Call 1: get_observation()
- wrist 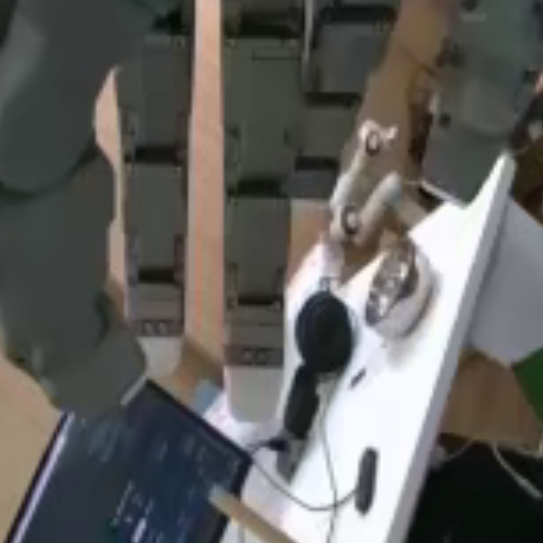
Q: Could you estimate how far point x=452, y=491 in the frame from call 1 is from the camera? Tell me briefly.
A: 86.5 cm from the camera.
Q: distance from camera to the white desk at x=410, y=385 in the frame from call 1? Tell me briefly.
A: The camera is 61.5 cm from the white desk at x=410, y=385 in the frame from call 1.
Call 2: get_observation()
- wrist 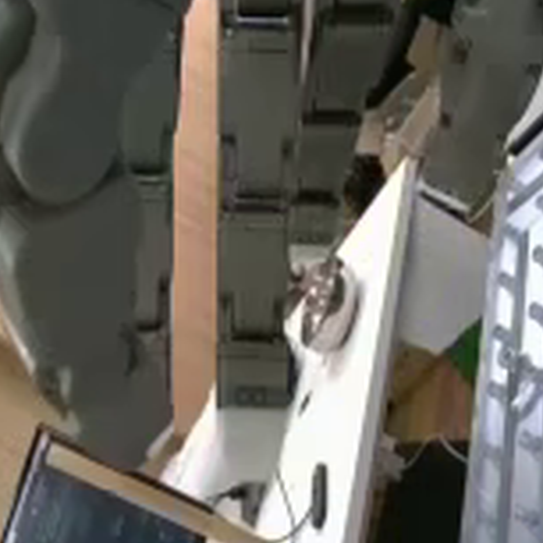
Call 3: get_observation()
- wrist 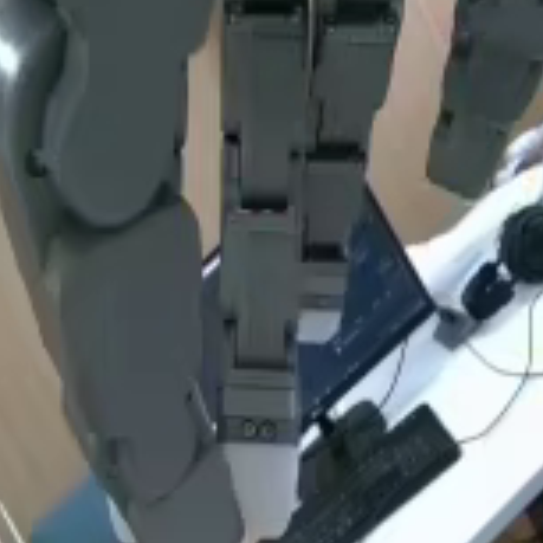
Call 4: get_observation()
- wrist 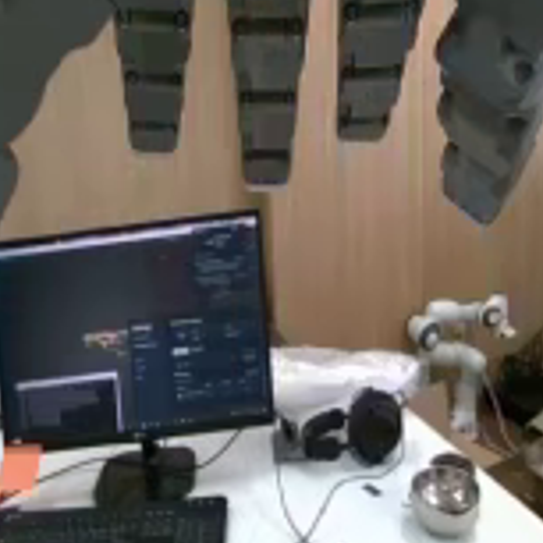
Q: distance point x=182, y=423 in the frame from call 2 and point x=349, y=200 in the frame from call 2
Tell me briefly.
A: Just about 153.5 cm.
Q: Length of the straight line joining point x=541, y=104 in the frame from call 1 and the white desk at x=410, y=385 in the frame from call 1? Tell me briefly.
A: 158.5 cm
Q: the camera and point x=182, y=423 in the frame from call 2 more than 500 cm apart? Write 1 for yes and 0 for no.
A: 0
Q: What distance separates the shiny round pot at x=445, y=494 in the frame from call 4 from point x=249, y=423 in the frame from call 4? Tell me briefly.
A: Straight line: 36.5 cm.
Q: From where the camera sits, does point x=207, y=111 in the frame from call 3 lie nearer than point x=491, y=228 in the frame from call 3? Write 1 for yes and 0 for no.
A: 0
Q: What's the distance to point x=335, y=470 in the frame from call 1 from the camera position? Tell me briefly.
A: Looks like 70.8 cm.
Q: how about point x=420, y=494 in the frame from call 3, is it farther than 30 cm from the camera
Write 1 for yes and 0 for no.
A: 1
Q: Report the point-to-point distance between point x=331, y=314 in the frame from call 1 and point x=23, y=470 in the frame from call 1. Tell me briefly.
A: About 203.4 cm, straight-line.
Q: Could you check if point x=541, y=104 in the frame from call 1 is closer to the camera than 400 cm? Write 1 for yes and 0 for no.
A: 1
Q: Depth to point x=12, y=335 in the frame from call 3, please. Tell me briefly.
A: Somewhere near 248.8 cm.
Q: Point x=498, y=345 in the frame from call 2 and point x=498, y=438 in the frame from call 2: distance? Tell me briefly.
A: It comes to 4.0 cm.
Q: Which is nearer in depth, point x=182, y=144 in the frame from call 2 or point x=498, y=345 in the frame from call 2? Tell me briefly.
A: I'd say point x=498, y=345 in the frame from call 2.
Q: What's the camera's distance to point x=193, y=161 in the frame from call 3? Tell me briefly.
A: It's roughly 264.4 cm from the lens.
